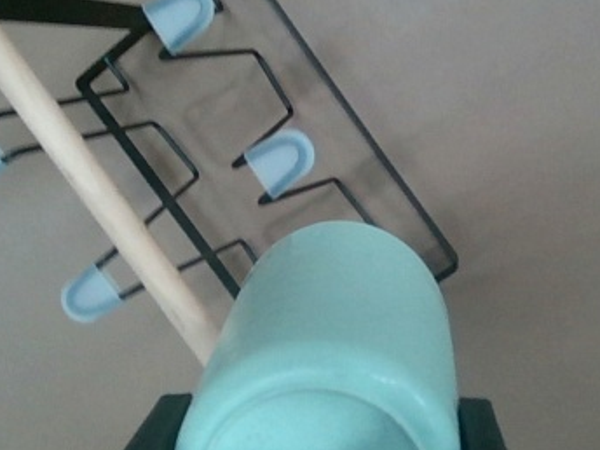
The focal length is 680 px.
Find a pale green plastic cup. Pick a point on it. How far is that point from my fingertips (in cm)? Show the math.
Where the fingertips would meet: pixel (329, 429), depth: about 16.4 cm
Pale green plastic cup: pixel (318, 447), depth: about 12.5 cm
Ahead = object depth - fingertip depth = 12.5 - 16.4 = -3.9 cm
Right of the fingertips: about 0.0 cm
Down from the fingertips: about -1.1 cm
Straight-line distance = sqrt(ahead^2 + right^2 + down^2) = sqrt((-3.9)^2 + 0.0^2 + (-1.1)^2) = 4.1 cm
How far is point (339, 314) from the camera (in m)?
0.14
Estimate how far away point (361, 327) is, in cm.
13.8
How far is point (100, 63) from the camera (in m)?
0.41
